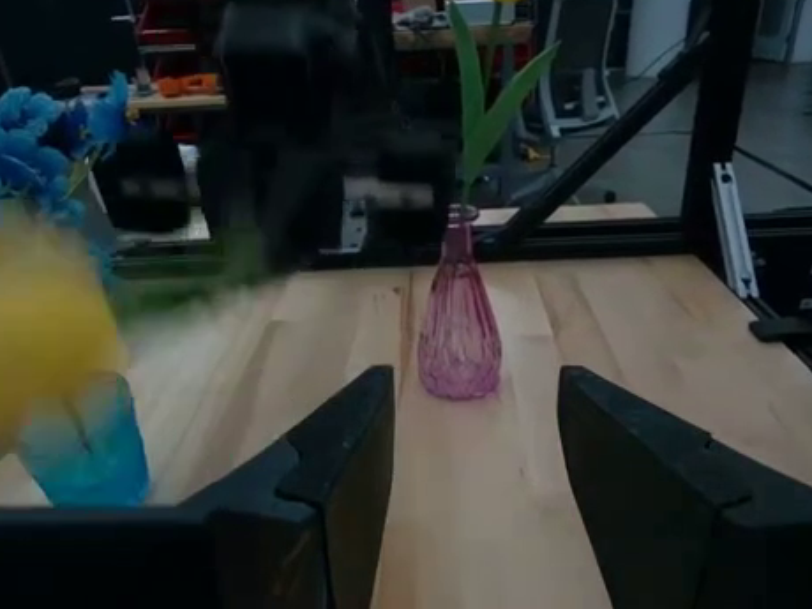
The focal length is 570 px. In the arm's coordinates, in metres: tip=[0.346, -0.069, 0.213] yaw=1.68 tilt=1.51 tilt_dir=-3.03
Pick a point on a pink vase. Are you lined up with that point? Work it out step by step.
Pink vase: at (459, 341)
Spot straight below the gripper: below the image
Offset right in the image ≈ 0.005 m
Offset up in the image ≈ 0.287 m
Image right, in the arm's axes = (cos(yaw), sin(yaw)) = (cos(1.68), sin(1.68)) = (-0.109, 0.994)
Image up, in the arm's axes = (-sin(yaw), cos(yaw)) = (-0.994, -0.109)
Move = offset right × image right + offset up × image up = 0.005 × (-0.109, 0.994) + 0.287 × (-0.994, -0.109) = (-0.286, -0.026) m
Target = tip + move = (0.346, -0.069) + (-0.286, -0.026) = (0.060, -0.095) m
Distance to move = √((-0.286)² + (-0.026)²) = 0.287 m
Lined up (within 0.02 m)? 0.287 ≥ 0.02, so no
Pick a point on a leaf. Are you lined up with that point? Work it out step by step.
Leaf: at (491, 126)
Spot straight below the gripper: below the image
Offset right in the image ≈ 0.025 m
Offset up in the image ≈ 0.278 m
Image right, in the arm's axes = (cos(yaw), sin(yaw)) = (cos(1.68), sin(1.68)) = (-0.109, 0.994)
Image up, in the arm's axes = (-sin(yaw), cos(yaw)) = (-0.994, -0.109)
Move = offset right × image right + offset up × image up = 0.025 × (-0.109, 0.994) + 0.278 × (-0.994, -0.109) = (-0.279, -0.005) m
Target = tip + move = (0.346, -0.069) + (-0.279, -0.005) = (0.067, -0.074) m
Distance to move = √((-0.279)² + (-0.005)²) = 0.279 m
Lined up (within 0.02 m)? 0.279 ≥ 0.02, so no
